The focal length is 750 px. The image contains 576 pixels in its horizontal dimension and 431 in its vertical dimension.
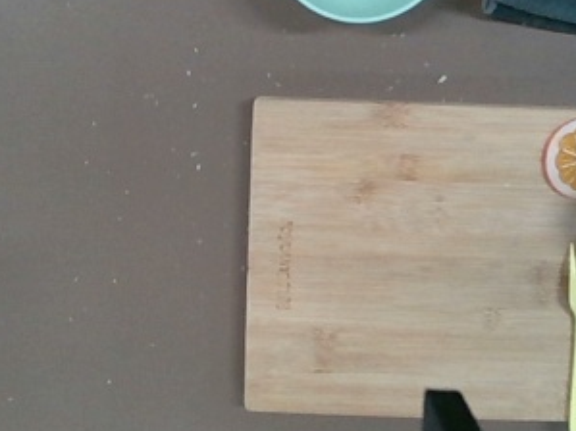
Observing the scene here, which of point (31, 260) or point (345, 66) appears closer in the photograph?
point (345, 66)

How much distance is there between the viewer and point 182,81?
1.711 feet

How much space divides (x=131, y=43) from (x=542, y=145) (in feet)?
0.973

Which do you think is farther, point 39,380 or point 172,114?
point 39,380

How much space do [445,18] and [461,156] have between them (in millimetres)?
98

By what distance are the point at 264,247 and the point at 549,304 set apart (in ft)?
0.696

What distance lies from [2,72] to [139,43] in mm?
101

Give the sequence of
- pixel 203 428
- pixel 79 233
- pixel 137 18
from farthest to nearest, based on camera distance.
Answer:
pixel 203 428 > pixel 79 233 > pixel 137 18

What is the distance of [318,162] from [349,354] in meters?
0.148

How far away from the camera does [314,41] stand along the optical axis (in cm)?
51.5

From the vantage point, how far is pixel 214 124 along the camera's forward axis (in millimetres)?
531

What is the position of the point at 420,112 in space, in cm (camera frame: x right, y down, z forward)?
(9.2, -7.2, 51.8)

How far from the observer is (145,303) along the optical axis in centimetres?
56.9

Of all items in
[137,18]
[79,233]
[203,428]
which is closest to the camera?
[137,18]

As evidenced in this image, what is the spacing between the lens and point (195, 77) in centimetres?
52.1

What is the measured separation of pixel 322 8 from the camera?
468 millimetres

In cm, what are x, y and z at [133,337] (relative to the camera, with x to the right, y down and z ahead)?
(-11.8, 9.2, 57.7)

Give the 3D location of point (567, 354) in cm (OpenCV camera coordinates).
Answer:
(20.6, 10.2, 57.1)

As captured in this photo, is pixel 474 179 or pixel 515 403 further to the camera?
pixel 515 403

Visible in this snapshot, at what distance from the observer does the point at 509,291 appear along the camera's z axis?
0.556 m

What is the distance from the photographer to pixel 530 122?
520 millimetres

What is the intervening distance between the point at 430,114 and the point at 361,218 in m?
0.088

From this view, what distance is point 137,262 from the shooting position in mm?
560
